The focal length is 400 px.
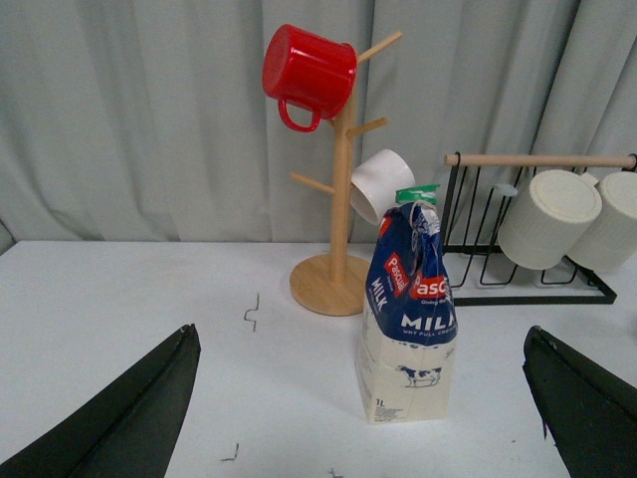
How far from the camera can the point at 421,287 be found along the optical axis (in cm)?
27.4

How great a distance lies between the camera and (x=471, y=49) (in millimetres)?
469

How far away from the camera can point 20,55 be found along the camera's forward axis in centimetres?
46.4

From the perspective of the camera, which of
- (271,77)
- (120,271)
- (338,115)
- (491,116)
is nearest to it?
(271,77)

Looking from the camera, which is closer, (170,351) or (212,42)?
(170,351)

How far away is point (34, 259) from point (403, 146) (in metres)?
0.561

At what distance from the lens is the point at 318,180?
1.807 ft

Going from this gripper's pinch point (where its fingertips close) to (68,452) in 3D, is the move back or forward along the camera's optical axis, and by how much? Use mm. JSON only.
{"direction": "back", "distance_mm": 41}

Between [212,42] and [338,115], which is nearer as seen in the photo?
[338,115]

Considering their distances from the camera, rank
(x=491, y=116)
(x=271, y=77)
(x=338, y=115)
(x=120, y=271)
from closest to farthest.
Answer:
(x=271, y=77) → (x=338, y=115) → (x=491, y=116) → (x=120, y=271)

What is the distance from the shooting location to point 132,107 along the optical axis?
506 millimetres

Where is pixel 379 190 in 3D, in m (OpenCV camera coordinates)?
(0.070, -0.063, 0.462)

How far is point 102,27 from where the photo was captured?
0.453m

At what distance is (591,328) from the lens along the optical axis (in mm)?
480

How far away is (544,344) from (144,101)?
0.533 m

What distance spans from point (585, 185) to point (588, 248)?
7.8 centimetres

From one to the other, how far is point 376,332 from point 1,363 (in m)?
0.403

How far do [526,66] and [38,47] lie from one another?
57.1cm

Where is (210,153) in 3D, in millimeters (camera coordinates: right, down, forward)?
(-145, -122, 529)

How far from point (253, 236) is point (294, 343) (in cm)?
22.5

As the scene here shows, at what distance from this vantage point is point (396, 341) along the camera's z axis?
1.002 ft

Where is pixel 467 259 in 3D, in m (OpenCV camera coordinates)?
(0.224, 0.021, 0.600)

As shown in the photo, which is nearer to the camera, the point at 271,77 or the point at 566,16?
the point at 271,77

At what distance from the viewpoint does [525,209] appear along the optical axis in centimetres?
44.2

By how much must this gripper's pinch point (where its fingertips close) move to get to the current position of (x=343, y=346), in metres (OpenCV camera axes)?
(0.019, 0.093, 0.348)

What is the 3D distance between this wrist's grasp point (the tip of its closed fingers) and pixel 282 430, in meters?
0.300

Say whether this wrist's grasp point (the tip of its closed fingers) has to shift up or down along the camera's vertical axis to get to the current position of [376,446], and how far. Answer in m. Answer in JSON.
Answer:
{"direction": "down", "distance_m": 0.156}
